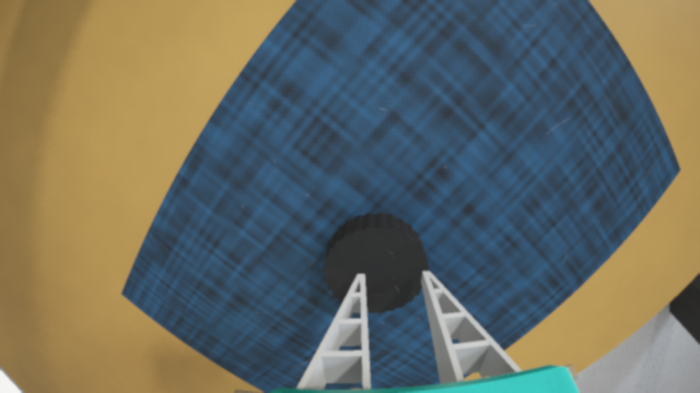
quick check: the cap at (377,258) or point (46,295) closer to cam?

The cap at (377,258).

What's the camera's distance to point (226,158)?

Approximately 154 millimeters.

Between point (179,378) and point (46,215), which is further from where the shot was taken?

Point (179,378).

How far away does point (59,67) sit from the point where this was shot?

Approximately 137 millimeters.

